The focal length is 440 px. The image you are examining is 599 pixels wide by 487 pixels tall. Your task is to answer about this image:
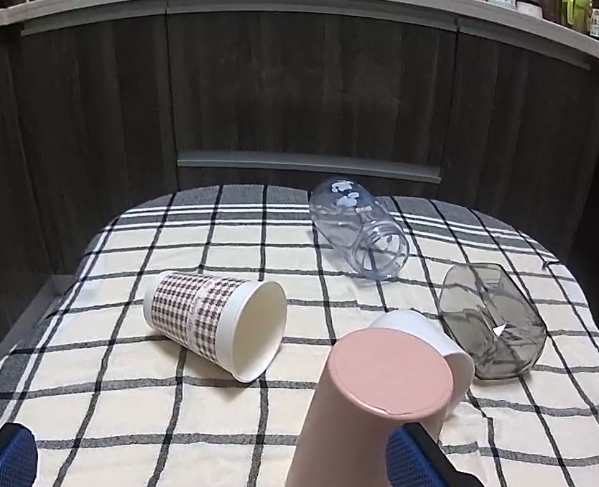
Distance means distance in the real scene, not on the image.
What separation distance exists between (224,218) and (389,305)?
238mm

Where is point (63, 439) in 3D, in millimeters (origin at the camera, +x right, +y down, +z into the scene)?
(-151, 127, 237)

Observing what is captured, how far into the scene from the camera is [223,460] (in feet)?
0.80

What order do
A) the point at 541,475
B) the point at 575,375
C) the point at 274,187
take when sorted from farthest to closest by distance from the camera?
the point at 274,187 → the point at 575,375 → the point at 541,475

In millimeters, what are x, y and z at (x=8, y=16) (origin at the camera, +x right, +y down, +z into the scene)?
(-600, -539, 729)

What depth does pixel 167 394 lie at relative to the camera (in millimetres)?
286

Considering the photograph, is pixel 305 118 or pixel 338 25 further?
pixel 305 118

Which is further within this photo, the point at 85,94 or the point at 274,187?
the point at 85,94

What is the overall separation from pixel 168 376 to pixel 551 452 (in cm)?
29.6

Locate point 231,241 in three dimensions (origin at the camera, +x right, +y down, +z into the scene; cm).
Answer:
(-7.6, -0.2, 49.3)

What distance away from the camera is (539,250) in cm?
55.0

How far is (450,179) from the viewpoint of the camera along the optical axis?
3.172ft

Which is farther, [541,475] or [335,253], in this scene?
[335,253]

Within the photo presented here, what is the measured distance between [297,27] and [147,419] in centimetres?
78.6

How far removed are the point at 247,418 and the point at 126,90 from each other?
2.653 ft

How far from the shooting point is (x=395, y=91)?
0.88m

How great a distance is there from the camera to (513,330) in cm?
30.6

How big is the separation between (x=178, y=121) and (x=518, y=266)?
0.72 m

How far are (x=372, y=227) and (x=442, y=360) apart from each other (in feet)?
0.78

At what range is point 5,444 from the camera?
74mm

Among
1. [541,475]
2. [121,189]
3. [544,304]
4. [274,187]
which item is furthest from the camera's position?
[121,189]

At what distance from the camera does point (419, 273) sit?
18.30 inches

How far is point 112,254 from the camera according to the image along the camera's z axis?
45.0cm
